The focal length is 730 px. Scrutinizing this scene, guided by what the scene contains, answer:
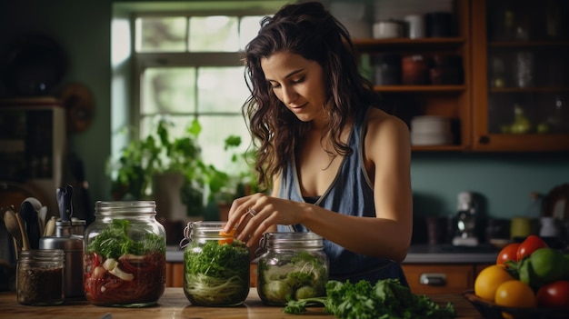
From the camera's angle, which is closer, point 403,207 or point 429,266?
point 403,207

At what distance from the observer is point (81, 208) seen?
3.90 m

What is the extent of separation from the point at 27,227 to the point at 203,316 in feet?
2.06

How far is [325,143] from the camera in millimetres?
2162

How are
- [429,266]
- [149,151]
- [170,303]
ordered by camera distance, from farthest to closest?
[149,151] > [429,266] > [170,303]

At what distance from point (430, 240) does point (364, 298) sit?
2647 millimetres

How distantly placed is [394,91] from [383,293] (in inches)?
104

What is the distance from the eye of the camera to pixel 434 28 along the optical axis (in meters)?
3.87

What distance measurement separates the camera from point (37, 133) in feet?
13.2

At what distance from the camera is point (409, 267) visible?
3410mm

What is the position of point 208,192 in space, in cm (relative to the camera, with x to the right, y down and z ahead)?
(-44, 19, 420)

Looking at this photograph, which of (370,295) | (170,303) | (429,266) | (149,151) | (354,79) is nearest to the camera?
(370,295)

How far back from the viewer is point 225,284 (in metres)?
1.58

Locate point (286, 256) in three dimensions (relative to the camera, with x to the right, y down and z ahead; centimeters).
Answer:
(0, 21, 159)

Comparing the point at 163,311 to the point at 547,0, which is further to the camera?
the point at 547,0

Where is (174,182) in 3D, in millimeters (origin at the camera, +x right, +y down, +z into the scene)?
(-607, 125, 4027)

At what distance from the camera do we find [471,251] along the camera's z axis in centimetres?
350

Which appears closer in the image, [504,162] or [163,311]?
[163,311]

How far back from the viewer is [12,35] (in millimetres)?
4219

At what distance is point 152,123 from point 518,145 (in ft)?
6.75

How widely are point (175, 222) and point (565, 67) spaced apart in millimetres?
2212

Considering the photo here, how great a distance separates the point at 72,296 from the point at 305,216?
60cm

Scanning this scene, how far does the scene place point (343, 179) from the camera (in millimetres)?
2080
